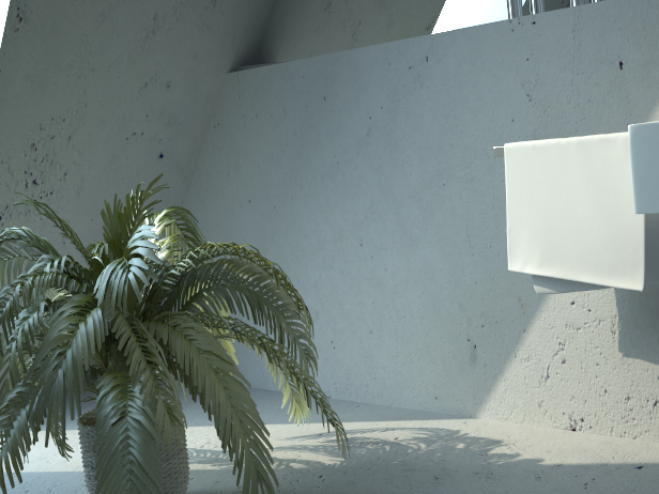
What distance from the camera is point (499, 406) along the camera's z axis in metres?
2.97

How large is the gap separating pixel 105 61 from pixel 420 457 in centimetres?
164

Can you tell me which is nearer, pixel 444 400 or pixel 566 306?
pixel 566 306

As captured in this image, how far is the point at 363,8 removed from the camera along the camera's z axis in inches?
128

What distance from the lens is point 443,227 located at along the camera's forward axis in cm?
301

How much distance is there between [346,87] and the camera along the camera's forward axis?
10.5ft

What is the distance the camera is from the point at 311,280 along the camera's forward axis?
11.3 feet

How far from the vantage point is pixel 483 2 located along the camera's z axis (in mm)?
2912

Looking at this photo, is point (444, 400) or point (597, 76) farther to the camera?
point (444, 400)

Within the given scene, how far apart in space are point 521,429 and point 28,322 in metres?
1.47

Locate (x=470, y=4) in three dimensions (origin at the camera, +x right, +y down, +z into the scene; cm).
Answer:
(44, -76, 295)

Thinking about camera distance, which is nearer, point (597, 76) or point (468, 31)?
point (597, 76)

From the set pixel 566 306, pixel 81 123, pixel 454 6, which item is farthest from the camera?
pixel 81 123

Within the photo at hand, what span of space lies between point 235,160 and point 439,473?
155 centimetres

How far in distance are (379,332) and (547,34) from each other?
1175mm

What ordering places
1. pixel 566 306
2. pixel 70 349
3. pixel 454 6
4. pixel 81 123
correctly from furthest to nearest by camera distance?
pixel 81 123 → pixel 454 6 → pixel 566 306 → pixel 70 349

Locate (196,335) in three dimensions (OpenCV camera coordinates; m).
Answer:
(-0.32, 0.21, 2.29)

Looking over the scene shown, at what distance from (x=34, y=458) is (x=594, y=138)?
6.81 ft

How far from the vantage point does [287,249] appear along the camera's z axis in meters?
3.51

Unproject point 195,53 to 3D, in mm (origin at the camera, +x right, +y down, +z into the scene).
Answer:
(-482, -695, 3413)

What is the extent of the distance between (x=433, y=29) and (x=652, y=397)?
4.37ft

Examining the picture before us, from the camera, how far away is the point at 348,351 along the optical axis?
3383 millimetres

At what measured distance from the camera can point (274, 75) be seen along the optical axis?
3418 mm
